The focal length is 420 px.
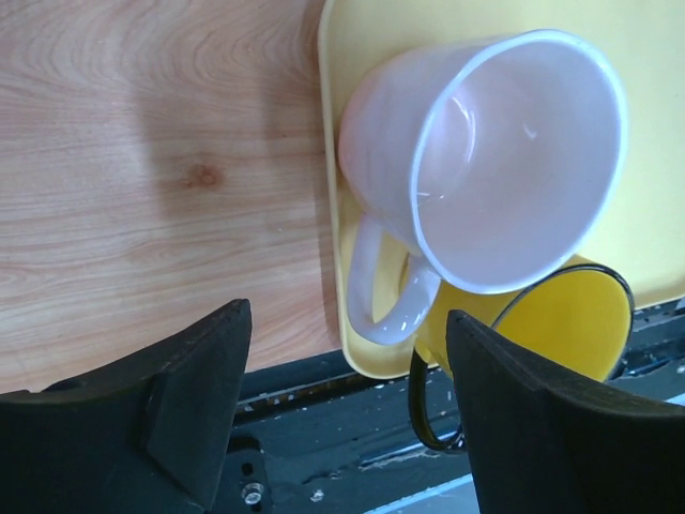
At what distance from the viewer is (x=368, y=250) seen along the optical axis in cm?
19.8

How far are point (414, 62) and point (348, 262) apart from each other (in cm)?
11.2

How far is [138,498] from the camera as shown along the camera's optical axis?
76 mm

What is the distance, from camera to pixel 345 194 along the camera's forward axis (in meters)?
0.214

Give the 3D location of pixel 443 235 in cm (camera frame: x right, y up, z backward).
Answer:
(4.4, 1.2, -19.4)

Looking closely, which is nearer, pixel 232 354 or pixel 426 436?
pixel 232 354

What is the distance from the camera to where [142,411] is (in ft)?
0.238

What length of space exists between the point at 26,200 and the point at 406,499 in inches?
12.61

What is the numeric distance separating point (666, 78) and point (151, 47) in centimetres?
28.7

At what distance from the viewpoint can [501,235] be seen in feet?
0.596

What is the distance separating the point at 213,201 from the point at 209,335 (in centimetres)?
10.7

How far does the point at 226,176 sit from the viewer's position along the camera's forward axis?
0.644 feet

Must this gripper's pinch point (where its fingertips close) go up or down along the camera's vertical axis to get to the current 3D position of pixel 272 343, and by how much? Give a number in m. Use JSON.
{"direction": "down", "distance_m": 0.029}

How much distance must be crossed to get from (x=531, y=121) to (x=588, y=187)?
0.038 m

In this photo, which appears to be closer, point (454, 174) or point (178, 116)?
point (178, 116)

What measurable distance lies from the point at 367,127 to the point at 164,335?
14.8 cm

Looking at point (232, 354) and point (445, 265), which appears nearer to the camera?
point (232, 354)

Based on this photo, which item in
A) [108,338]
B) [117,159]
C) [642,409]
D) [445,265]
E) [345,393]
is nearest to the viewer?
[642,409]

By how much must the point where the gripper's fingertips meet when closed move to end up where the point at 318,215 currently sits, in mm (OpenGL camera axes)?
(-15, 42, -69)

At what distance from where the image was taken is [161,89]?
0.572ft

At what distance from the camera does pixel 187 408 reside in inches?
3.65

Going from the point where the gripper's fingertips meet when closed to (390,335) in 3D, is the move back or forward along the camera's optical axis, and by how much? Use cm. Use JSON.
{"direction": "forward", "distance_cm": 3.7}

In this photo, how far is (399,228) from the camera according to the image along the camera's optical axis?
0.490 ft

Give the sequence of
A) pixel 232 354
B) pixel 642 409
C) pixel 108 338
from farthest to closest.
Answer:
pixel 108 338
pixel 232 354
pixel 642 409

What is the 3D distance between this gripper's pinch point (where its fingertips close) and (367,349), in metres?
0.113

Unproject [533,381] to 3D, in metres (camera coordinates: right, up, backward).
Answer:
(0.036, -0.024, -0.082)

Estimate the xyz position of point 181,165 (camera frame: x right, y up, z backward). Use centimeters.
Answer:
(-7.6, 4.3, -18.8)
